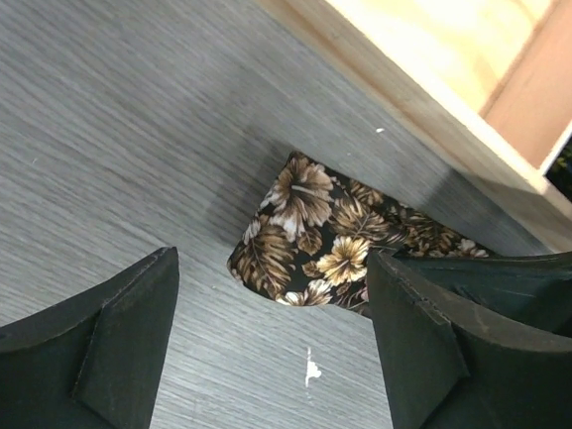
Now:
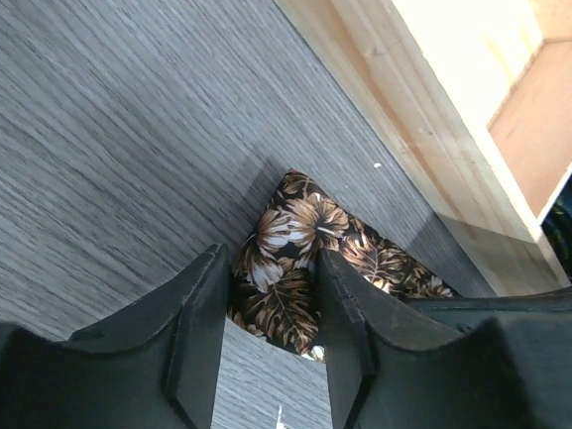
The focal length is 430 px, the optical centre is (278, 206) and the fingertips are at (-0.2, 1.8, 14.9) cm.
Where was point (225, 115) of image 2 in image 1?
[221, 108]
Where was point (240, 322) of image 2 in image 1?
[247, 284]
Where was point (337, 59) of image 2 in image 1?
[314, 43]
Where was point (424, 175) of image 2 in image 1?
[426, 136]
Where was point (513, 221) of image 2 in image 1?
[511, 175]
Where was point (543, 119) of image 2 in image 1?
[563, 63]
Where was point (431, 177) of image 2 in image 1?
[432, 138]
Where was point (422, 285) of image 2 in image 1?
[430, 241]
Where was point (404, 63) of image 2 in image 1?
[357, 44]
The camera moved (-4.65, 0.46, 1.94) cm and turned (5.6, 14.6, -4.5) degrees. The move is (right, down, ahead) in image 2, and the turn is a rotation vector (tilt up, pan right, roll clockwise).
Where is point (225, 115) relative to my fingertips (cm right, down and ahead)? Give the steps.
Same point in image 1: (221, 108)
Lens distortion: small
Without the rotation = (221, 108) rotated by (-5.6, -14.6, 4.5) degrees = (112, 138)
Shift in x = 112 − 225 = -113 px
Pixels from centre = 112 − 278 = -166 px
Depth = (focal length × move right − pixels from centre × move ahead) ÷ shift = (430 × (-4.65) − (-166) × 1.94) ÷ (-113) = (-1999.5 − (-322.04)) ÷ (-113) = -1677.46 ÷ (-113) = 14.8 cm
Right of the camera = (x − centre x) × depth ÷ focal length = (225 − 278) × 14.8 ÷ 430 = -1.8 cm
Down from the camera = (y − centre y) × depth ÷ focal length = (115 − 206) × 14.8 ÷ 430 = -3.1 cm
From the fingertips = (right, down, depth) − fingertips = (-1.8, -3.1, 14.8) − (-0.2, 1.8, 14.9) = (-1.6, -4.9, -0.1) cm
If I closed now, would that point be between the fingertips? no
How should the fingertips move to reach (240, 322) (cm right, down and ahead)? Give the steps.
Same point in image 1: (247, 284)
Lens distortion: small
Without the rotation = (247, 284) rotated by (-5.6, -14.6, 4.5) degrees = (122, 327)
Shift in x = 122 − 240 = -118 px
Pixels from centre = 122 − 278 = -156 px
Depth = (focal length × move right − pixels from centre × move ahead) ÷ shift = (430 × (-4.65) − (-156) × 1.94) ÷ (-118) = (-1999.5 − (-302.64)) ÷ (-118) = -1696.86 ÷ (-118) = 14.4 cm
Right of the camera = (x − centre x) × depth ÷ focal length = (240 − 278) × 14.4 ÷ 430 = -1.3 cm
Down from the camera = (y − centre y) × depth ÷ focal length = (322 − 206) × 14.4 ÷ 430 = 3.9 cm
From the fingertips = (right, down, depth) − fingertips = (-1.3, 3.9, 14.4) − (-0.2, 1.8, 14.9) = (-1.1, 2.1, -0.5) cm
If I closed now, would that point be between the fingertips? yes
